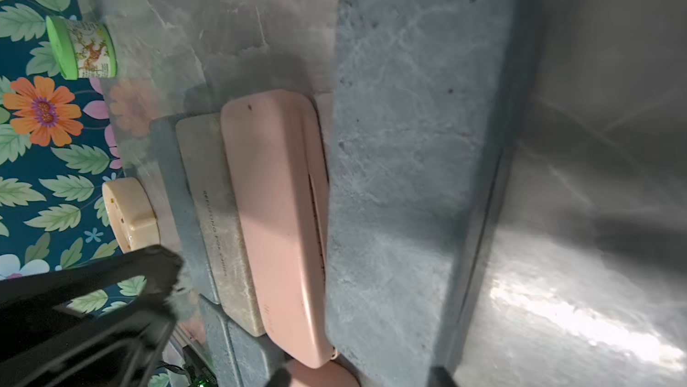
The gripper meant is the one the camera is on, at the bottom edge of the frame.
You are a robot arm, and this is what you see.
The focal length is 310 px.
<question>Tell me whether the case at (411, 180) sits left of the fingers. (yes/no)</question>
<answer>no</answer>
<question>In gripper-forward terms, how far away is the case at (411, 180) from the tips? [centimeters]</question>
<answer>4 cm</answer>
